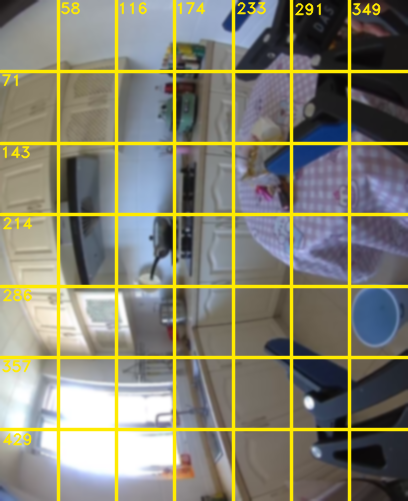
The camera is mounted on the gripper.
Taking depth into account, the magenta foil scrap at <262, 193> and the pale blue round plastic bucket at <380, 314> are 0.81 metres apart.
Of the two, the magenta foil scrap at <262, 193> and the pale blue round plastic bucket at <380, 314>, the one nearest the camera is the magenta foil scrap.
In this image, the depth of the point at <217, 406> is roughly 0.88 metres.
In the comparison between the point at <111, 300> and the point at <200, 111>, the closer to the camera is the point at <200, 111>.
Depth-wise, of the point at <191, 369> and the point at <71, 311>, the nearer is the point at <71, 311>.
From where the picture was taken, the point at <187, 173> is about 1.39 metres away.
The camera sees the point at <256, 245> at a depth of 1.37 metres.
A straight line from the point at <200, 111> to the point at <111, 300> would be 1.56 metres long.
